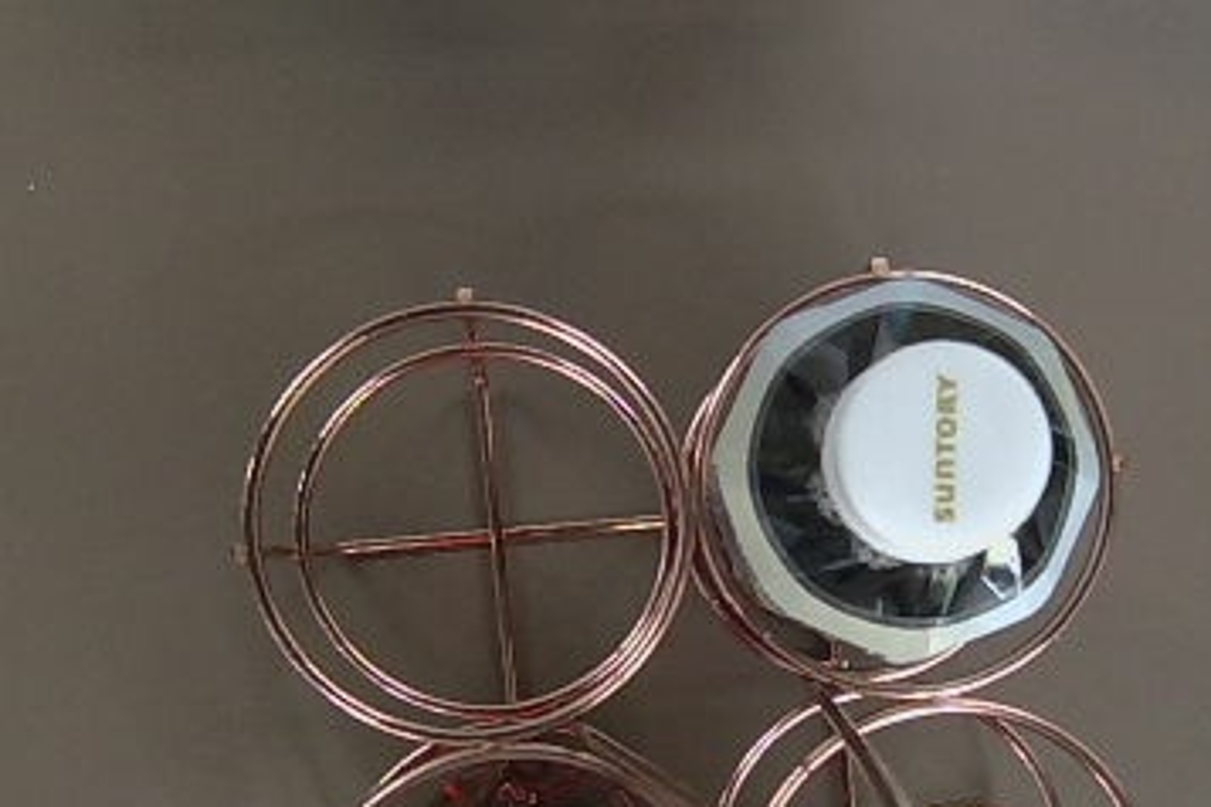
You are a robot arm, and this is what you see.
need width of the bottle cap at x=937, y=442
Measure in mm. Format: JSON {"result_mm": 31}
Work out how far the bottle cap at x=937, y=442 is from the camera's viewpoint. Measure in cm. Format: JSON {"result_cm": 21.5}
